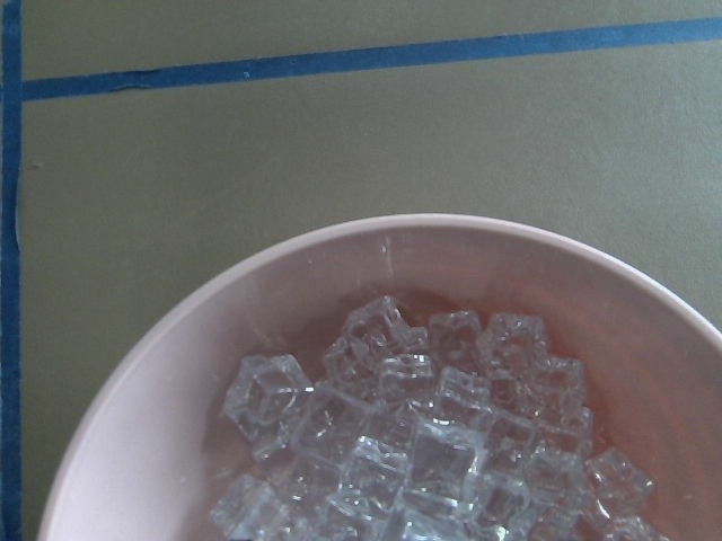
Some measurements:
Input: How far away from the viewer does the surface at [200, 112] sit, in metres? No need to be exact.
Output: 0.25
Input: I'm wondering how far the surface at [75, 446] is from the surface at [200, 112]. I need it in metres. No need to be exact.
Output: 0.16
Input: Between the surface at [317, 309] and the surface at [64, 497], what's the distance, in metres? No need to be exact.
Output: 0.09
